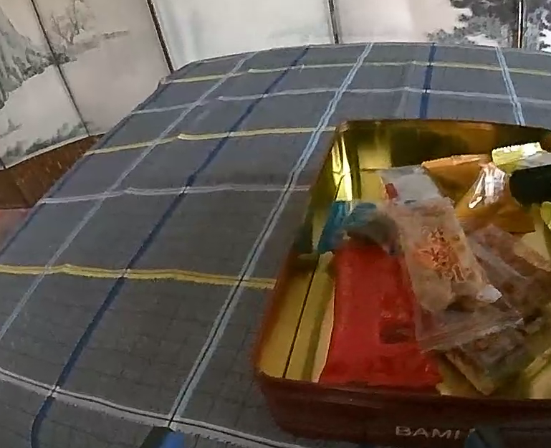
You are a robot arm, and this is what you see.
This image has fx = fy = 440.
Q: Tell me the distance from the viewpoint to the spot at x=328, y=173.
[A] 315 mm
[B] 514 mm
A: A
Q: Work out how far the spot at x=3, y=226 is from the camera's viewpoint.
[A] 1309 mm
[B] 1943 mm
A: B
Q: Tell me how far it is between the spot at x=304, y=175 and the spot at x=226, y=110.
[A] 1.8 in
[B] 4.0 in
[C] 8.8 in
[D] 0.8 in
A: C
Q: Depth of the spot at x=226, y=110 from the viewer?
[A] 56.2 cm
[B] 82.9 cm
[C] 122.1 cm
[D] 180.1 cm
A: A
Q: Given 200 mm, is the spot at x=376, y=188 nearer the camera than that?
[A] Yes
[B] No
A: B
